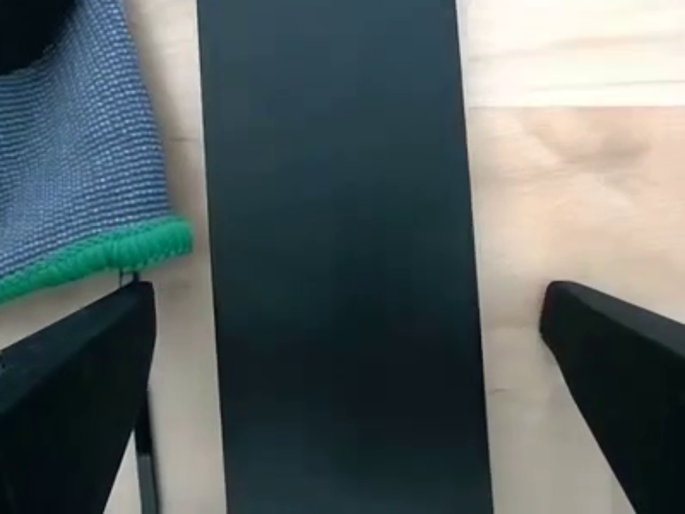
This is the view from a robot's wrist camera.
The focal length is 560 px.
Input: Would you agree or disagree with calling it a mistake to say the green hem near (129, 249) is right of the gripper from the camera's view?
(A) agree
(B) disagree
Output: (A) agree
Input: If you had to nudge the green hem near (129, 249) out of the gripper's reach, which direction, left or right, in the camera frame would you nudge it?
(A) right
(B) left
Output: (B) left
